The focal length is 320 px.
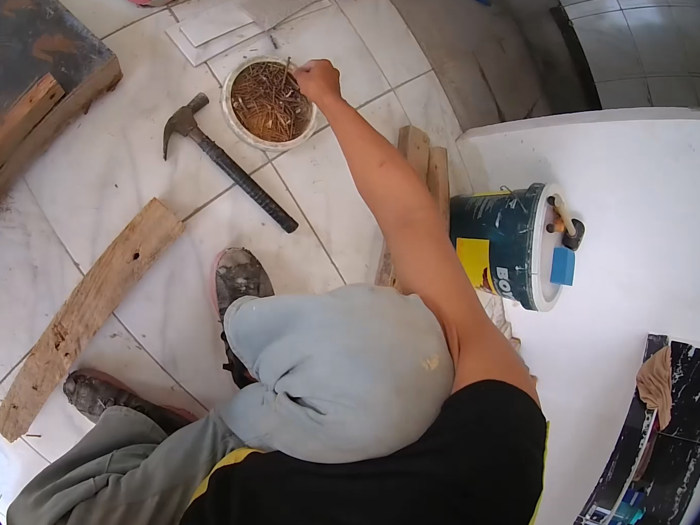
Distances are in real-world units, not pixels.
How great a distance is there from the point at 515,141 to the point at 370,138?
56.0cm

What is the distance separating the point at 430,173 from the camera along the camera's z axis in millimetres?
740

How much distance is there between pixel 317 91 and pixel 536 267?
1.777 ft

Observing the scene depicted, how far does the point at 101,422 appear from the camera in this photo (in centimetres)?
29.1

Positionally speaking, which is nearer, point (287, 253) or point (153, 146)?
point (153, 146)

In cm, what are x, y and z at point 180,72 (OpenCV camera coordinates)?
(-29.0, -34.4, 42.7)

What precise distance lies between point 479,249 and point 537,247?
0.157 metres

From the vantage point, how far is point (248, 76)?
494mm

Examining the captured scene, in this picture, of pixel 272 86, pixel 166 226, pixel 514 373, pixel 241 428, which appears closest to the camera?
pixel 514 373

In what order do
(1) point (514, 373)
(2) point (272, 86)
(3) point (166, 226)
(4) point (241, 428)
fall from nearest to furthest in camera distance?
(1) point (514, 373), (4) point (241, 428), (3) point (166, 226), (2) point (272, 86)

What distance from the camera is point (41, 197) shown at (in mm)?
321

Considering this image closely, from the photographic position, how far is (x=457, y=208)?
2.555ft

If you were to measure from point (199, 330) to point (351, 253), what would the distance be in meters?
0.352

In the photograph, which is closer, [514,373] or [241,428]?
[514,373]

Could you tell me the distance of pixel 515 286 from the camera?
644mm

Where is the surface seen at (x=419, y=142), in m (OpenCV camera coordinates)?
(0.180, -0.291, 0.725)

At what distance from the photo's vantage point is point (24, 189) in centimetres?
29.8

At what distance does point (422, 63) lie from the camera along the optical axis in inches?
30.27

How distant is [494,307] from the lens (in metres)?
1.121

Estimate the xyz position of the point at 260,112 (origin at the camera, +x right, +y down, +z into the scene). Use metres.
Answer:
(-0.159, -0.279, 0.520)

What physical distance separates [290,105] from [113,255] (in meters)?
0.424

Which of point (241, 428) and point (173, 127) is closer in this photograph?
point (241, 428)

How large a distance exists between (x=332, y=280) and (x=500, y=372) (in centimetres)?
50.5
